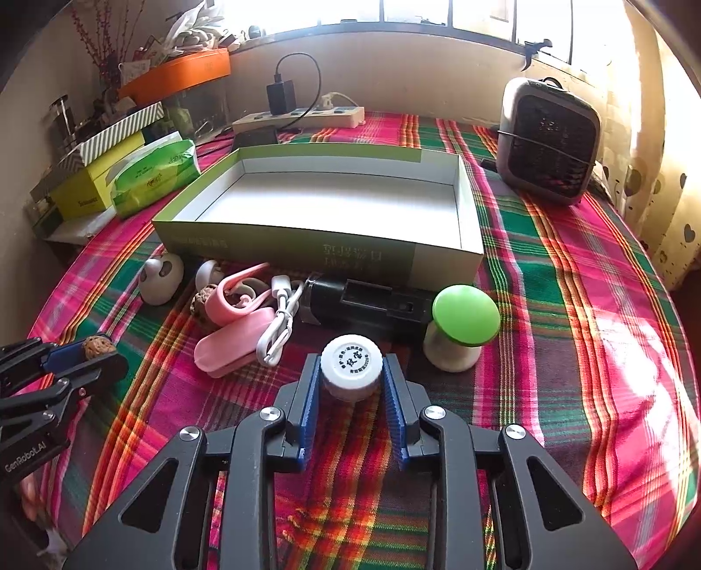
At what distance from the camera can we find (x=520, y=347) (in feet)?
0.424

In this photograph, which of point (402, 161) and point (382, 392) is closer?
point (382, 392)

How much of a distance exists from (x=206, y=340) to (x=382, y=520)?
0.114 metres

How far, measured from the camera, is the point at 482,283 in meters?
0.159

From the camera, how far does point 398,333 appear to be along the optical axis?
128mm

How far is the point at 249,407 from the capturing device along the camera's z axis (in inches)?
4.62

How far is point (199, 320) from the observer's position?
131mm

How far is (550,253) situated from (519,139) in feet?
0.420

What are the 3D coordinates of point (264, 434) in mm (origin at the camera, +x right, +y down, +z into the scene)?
(-24, 41, 68)

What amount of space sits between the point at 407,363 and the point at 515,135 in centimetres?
25.1

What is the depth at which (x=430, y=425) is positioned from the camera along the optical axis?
2.81 inches

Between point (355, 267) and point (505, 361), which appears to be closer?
point (505, 361)

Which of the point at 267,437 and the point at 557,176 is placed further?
the point at 557,176

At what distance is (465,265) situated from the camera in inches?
5.31

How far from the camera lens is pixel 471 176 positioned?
262mm

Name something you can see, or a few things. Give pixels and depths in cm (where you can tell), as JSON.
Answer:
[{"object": "walnut", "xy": [94, 347]}, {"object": "green mushroom", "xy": [465, 316], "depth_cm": 11.1}, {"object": "pink clip", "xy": [237, 325], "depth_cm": 12.1}, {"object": "white cable", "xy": [281, 316]}, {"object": "power strip", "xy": [333, 119], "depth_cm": 37.9}, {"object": "small dark heater", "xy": [548, 140], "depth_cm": 18.4}]

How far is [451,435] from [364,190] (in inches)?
8.53

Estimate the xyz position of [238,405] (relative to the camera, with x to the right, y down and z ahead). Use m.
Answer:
(-0.055, 0.055, 0.118)
